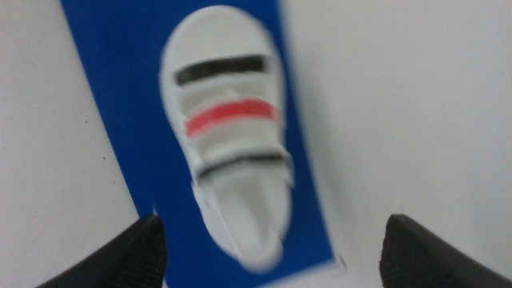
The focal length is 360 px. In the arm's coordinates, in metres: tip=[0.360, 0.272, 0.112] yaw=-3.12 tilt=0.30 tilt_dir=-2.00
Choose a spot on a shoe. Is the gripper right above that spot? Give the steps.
Shoe: pixel (228, 152)
Going straight down, the gripper lands at: (254, 199)
Error right in the picture ~ -0.013 m
Error up in the picture ~ 0.022 m
Picture right, in the arm's axes = (cos(yaw), sin(yaw)) = (cos(-3.12), sin(-3.12)) = (-1.000, -0.022)
Picture up, in the arm's axes = (-sin(yaw), cos(yaw)) = (0.022, -1.000)
Move = error right * picture right + error up * picture up = -0.013 * (-1.000, -0.022) + 0.022 * (0.022, -1.000) = (0.013, -0.022) m
Target = tip + move = (0.360, 0.272) + (0.013, -0.022) = (0.373, 0.250) m
Distance to move = sqrt(0.013**2 + (-0.022)**2) = 0.026 m
Lined up (within 0.02 m)? 0.026 >= 0.02, so no
